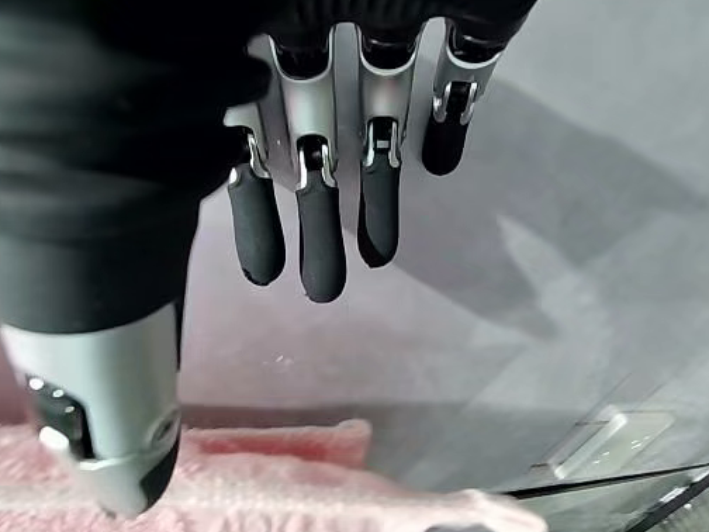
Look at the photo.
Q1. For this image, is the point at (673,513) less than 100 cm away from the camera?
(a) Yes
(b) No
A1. (a) Yes

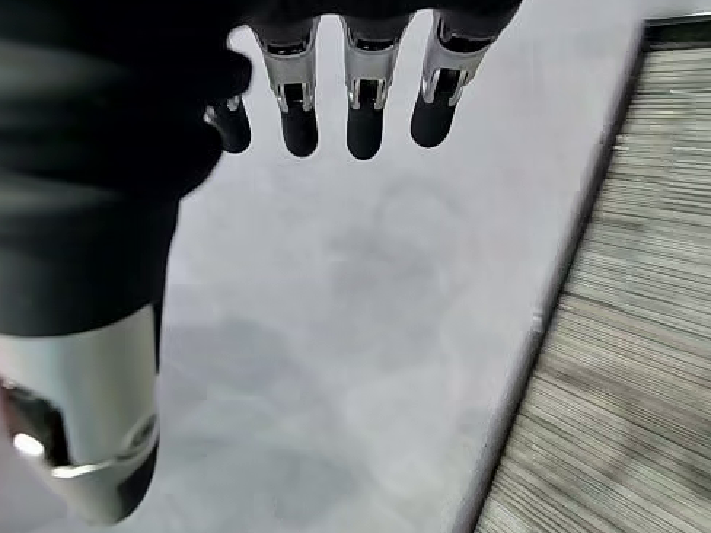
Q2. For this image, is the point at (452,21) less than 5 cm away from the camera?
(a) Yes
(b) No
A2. (b) No

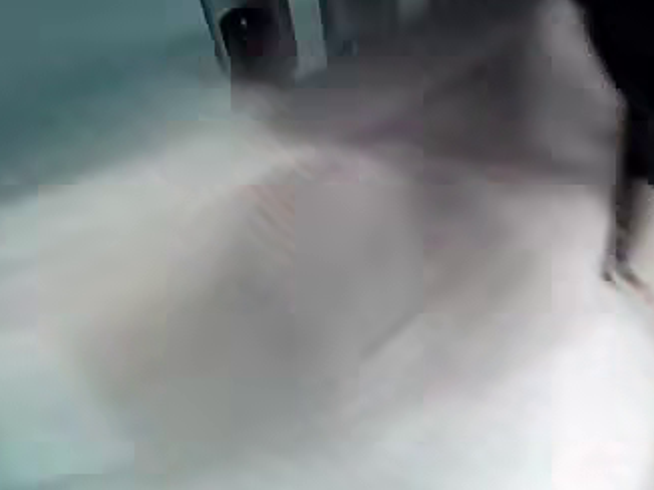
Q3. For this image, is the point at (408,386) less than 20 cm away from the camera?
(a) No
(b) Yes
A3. (b) Yes

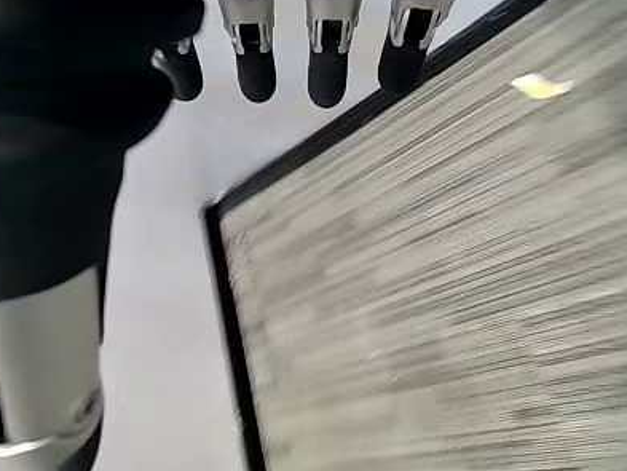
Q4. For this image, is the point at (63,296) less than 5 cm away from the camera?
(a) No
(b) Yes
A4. (a) No

